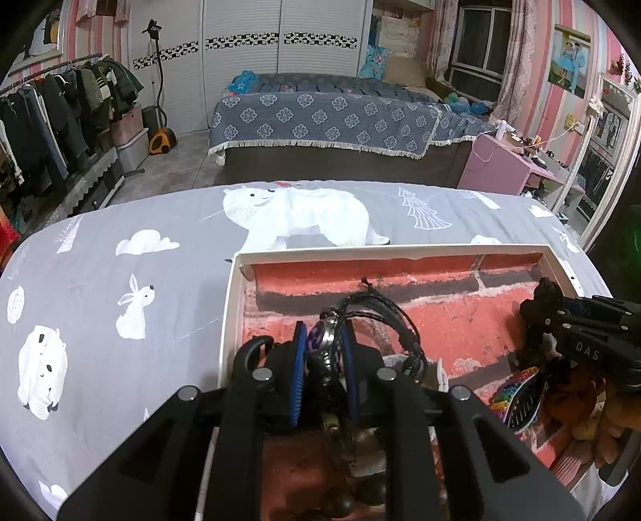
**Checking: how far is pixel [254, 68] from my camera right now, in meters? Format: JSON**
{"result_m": 2.193}

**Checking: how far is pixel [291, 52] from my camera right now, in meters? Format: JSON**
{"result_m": 2.138}

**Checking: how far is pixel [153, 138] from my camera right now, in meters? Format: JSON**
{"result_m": 2.045}

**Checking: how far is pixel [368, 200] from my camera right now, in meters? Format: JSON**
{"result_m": 0.278}

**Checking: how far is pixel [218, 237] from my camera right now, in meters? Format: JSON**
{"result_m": 0.222}

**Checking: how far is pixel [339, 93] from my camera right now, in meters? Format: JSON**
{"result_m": 1.066}

